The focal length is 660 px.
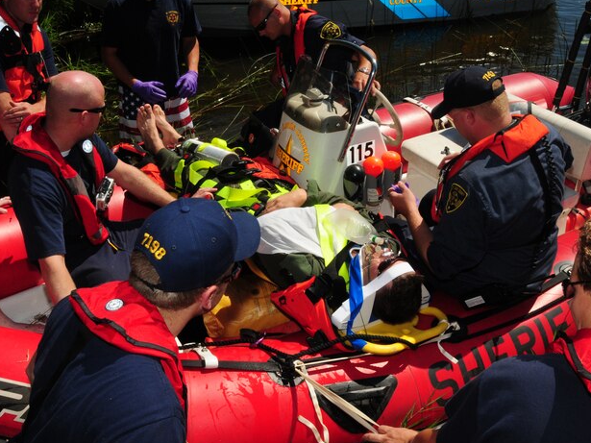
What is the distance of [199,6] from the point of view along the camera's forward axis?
7.70m

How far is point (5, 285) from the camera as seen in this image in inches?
125

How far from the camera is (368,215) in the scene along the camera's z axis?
305 cm

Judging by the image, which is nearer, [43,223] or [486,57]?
[43,223]

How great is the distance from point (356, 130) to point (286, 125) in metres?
0.37

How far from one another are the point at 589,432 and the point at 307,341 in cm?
140

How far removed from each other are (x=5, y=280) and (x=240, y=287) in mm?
1157

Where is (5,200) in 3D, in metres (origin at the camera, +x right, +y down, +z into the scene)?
(-1.46, -0.11, 3.33)

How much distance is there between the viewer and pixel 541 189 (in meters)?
2.57

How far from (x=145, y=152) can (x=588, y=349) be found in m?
2.85

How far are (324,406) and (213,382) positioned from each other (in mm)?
438

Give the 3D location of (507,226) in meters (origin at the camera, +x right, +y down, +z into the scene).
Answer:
(0.82, 0.02, 2.55)

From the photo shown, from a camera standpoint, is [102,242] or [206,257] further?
[102,242]

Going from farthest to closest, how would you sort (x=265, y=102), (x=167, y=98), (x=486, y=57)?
(x=486, y=57) > (x=265, y=102) > (x=167, y=98)

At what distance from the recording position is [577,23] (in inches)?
330

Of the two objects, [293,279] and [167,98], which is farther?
[167,98]

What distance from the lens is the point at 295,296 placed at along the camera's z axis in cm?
266

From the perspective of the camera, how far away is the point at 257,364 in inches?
101

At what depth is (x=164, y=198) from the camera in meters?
3.19

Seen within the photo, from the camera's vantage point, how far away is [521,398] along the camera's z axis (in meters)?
1.50

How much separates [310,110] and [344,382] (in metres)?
1.42

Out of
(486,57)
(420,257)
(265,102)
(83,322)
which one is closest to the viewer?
(83,322)

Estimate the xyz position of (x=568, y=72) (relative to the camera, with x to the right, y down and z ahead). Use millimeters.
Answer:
(1773, -968, 4289)
